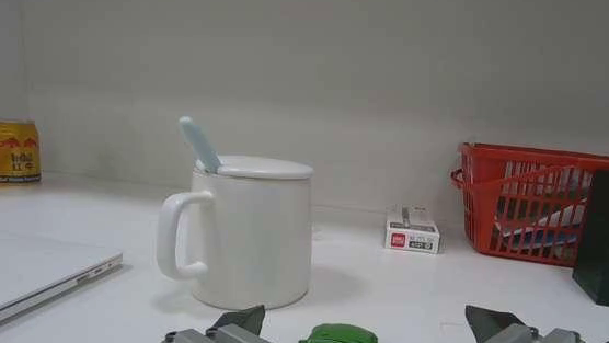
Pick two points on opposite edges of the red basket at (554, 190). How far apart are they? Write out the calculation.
Physical size ≈ 12.0 cm
Endpoints: (545, 262), (559, 151)
Size in the image = √((559 - 545)² + (262 - 151)²) = 112 px
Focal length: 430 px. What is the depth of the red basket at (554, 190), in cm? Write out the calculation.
Depth = focal length · physical size / size in the image = 430 · 12.0 / 112 = 46.1 cm
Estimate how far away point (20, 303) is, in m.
0.258
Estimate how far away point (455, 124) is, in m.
0.605
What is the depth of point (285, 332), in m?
0.266
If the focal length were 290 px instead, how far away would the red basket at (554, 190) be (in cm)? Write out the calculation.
Depth = focal length · physical size / size in the image = 290 · 12.0 / 112 = 31.1 cm
